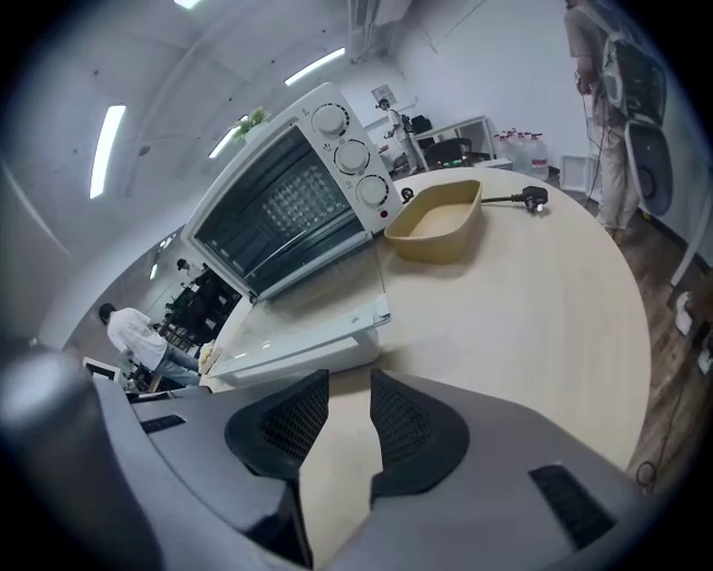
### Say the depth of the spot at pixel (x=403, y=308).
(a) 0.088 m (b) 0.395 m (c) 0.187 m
(c) 0.187 m

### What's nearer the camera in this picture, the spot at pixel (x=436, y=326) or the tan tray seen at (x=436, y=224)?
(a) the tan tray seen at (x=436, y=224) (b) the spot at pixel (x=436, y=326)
(b) the spot at pixel (x=436, y=326)

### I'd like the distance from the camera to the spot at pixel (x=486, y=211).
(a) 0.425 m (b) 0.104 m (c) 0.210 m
(c) 0.210 m

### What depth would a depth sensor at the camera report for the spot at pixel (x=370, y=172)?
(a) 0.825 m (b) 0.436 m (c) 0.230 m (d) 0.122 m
(c) 0.230 m

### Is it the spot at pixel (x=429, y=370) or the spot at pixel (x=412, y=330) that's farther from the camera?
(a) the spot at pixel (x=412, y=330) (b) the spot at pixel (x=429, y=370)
(a) the spot at pixel (x=412, y=330)

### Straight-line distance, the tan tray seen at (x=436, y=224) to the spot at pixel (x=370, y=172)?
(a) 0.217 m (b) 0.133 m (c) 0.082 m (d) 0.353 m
(b) 0.133 m

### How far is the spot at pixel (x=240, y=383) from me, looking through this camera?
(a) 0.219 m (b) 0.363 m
(a) 0.219 m

